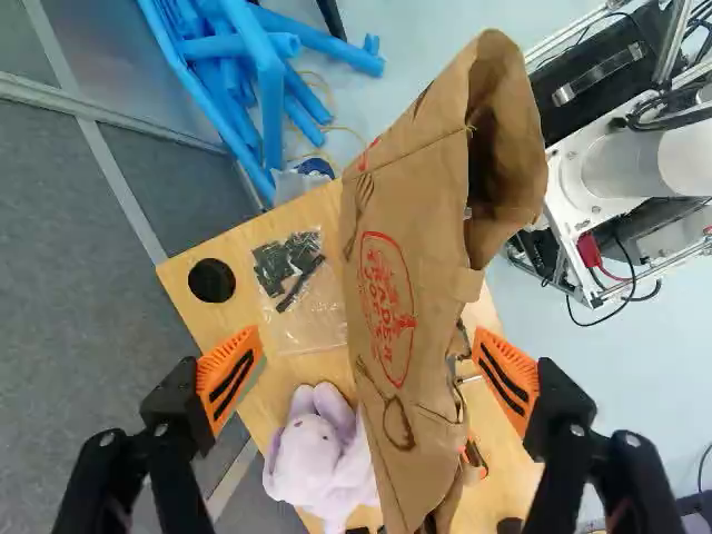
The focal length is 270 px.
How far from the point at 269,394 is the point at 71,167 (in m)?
0.604

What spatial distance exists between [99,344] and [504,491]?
0.840 metres

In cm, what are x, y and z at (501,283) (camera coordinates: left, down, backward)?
(-57.8, 2.5, -113.8)

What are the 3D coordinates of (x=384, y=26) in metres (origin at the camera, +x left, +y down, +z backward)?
(-0.066, -0.936, -0.972)

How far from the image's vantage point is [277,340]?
1.779 ft

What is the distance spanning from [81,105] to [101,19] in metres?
0.406

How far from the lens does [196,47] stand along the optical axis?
0.867m

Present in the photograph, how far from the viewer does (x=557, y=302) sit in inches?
44.30

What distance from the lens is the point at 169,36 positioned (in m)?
0.858

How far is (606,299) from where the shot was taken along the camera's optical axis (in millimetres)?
586

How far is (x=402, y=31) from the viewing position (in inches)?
38.18

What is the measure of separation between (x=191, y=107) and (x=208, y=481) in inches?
45.04

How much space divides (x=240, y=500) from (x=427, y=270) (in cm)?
67.2

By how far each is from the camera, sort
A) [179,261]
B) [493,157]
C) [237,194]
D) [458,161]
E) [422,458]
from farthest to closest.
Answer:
[237,194] > [179,261] > [422,458] > [493,157] > [458,161]

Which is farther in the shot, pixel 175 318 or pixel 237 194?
pixel 237 194

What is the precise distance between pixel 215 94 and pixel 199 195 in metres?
0.461

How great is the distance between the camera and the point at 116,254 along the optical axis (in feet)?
1.706

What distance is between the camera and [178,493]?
0.083m

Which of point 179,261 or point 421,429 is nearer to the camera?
point 421,429

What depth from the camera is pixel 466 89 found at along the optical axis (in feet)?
0.451

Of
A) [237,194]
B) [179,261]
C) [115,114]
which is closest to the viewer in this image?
[179,261]

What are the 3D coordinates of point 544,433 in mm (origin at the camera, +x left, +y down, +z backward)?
(-75, 66, -110)
